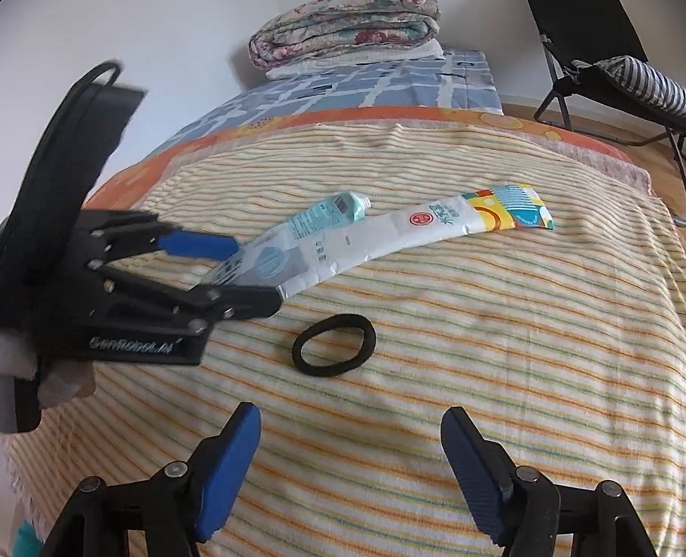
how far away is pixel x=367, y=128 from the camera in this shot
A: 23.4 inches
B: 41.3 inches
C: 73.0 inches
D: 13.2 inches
D

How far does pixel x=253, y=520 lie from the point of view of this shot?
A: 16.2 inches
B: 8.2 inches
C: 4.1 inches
C

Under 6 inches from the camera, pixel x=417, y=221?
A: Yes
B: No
B

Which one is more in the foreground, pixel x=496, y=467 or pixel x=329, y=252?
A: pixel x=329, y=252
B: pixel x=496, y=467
B

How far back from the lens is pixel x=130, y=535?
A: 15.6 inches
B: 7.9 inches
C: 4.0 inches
C

